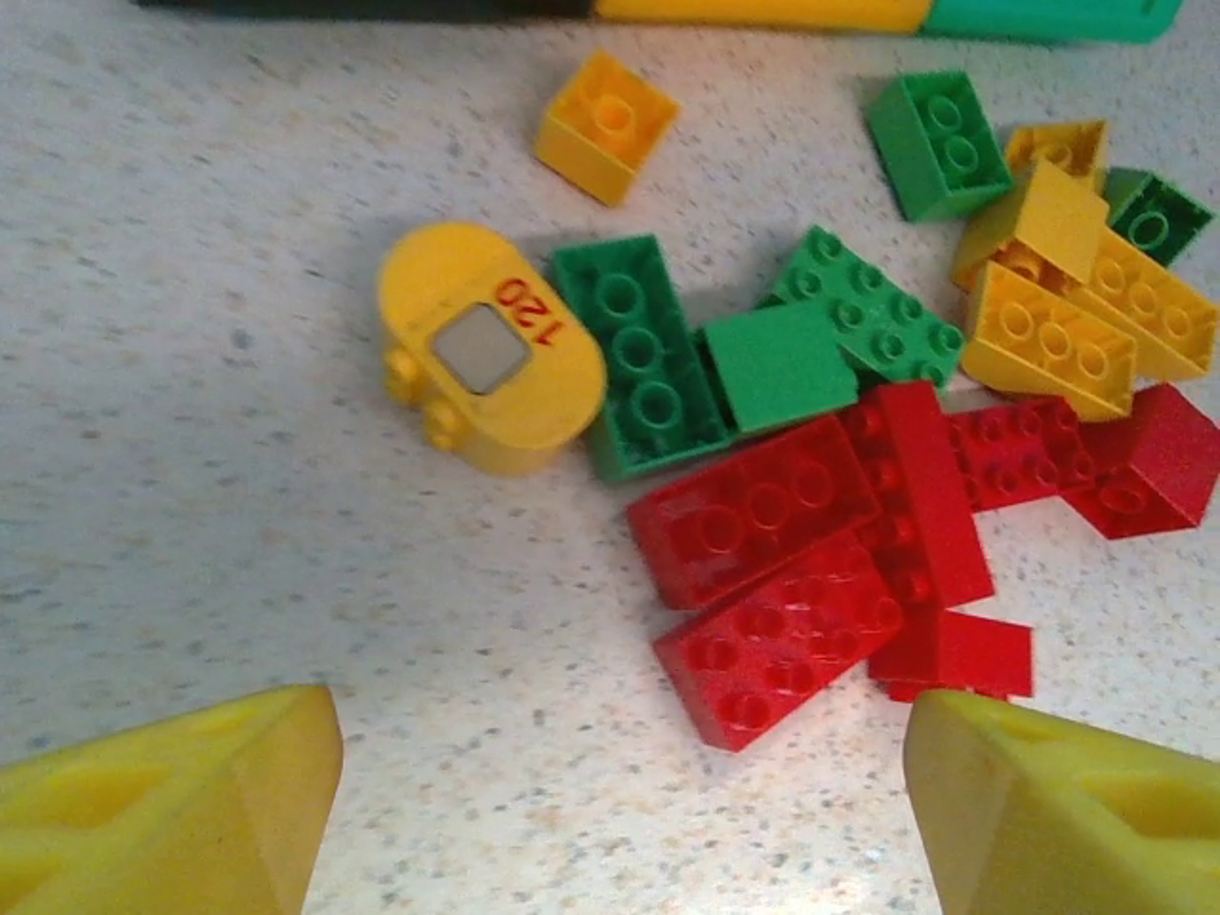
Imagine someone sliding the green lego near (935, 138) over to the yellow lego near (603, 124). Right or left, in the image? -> Left
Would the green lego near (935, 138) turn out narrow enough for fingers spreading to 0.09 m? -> Yes
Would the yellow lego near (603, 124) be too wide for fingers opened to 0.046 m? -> No
